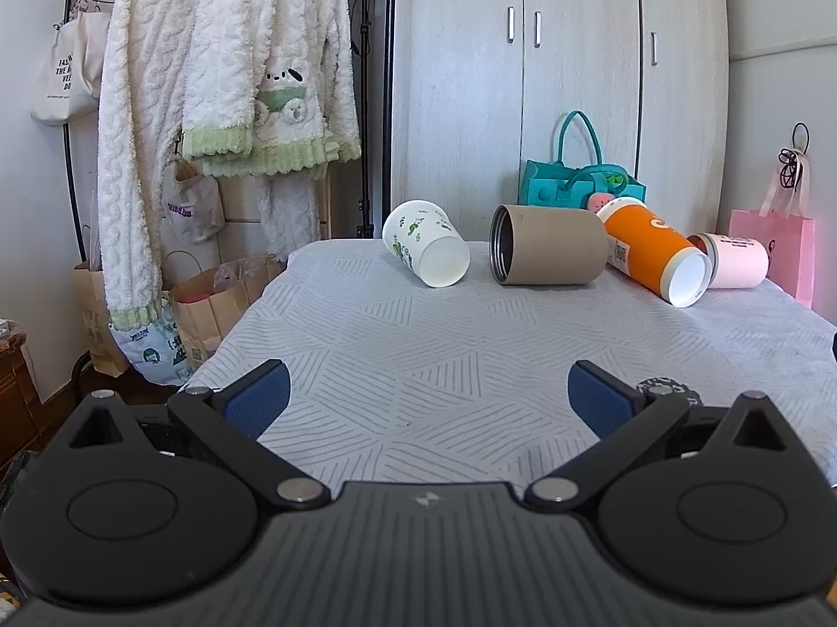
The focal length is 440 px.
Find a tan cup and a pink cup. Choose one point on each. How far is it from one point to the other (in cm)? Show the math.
Tan cup: at (537, 245), depth ≈ 37.3 cm
Pink cup: at (738, 261), depth ≈ 38.8 cm
Gap in the image plane ≈ 24.8 cm
Depth gap = 38.8 - 37.3 = 1.5 cm
Total distance = √(gap in the image plane² + depth gap²) = √(24.8² + 1.5²) = 24.8 cm
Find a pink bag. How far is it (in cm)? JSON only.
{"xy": [786, 235], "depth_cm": 76.5}
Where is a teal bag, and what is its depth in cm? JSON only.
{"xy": [550, 185], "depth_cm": 91.1}
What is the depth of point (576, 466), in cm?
6.5
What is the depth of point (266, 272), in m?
1.065
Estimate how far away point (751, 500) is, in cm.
4.5
